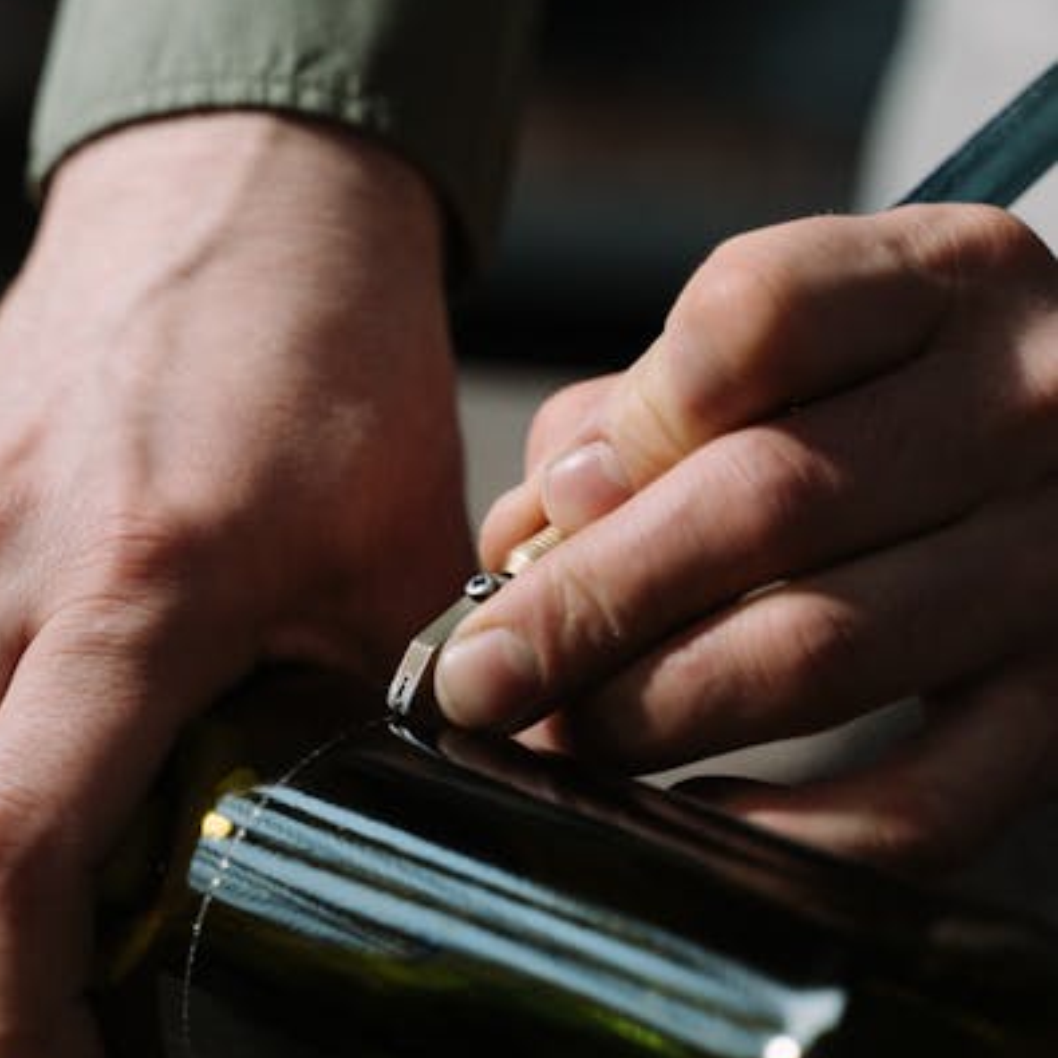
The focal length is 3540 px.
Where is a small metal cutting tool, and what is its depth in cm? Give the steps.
Pixel: (440, 630)
Opposite edges: (392, 716), (542, 529)
Size in pixels = √((542 - 392)² + (716 - 529)²) = 240 px
Real size ≈ 3.7 cm
Depth = focal length · real size / size in pixels = 3540 · 3.7 / 240 = 54.6 cm
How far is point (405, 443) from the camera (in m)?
0.619
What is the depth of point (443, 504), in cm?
63.2
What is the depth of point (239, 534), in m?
0.579
